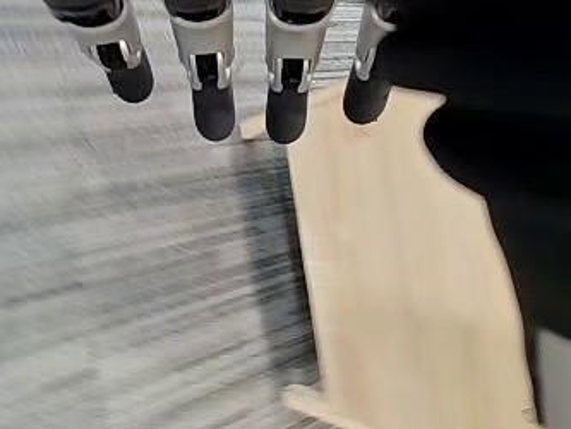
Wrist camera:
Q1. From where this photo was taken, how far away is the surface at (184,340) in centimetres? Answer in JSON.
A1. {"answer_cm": 64.1}

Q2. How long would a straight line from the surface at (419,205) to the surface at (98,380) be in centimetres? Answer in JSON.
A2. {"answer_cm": 38.6}

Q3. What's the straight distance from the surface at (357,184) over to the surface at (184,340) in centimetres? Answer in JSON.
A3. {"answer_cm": 27.8}

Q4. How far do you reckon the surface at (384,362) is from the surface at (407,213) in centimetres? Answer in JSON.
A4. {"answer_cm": 17.5}

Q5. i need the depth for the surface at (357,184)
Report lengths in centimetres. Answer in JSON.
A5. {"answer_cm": 57.9}

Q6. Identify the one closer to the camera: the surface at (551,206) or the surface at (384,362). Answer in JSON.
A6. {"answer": "surface at (551,206)"}

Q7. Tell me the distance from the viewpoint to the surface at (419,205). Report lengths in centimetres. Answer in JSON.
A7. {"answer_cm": 50.9}

